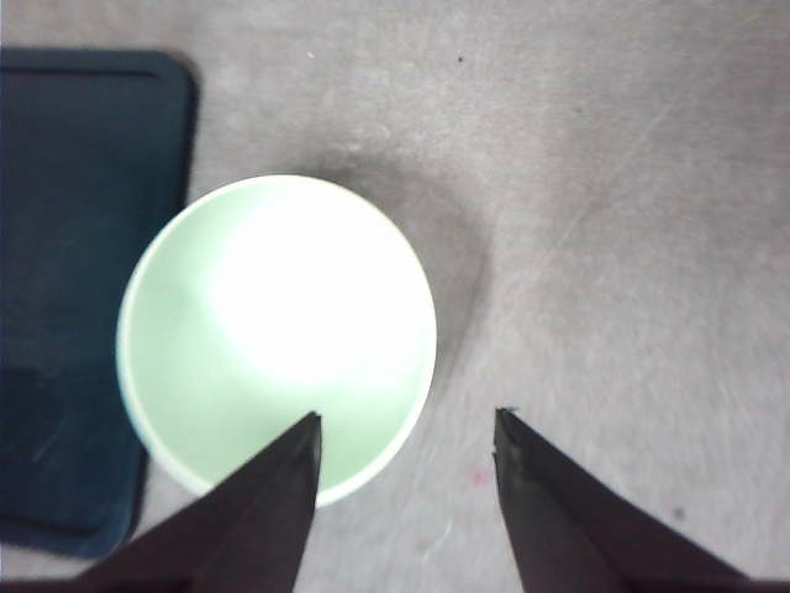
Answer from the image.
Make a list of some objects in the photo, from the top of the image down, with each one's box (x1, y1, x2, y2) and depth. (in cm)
dark blue tray: [0, 49, 195, 556], 30.3 cm
light green bowl: [116, 175, 436, 505], 29.0 cm

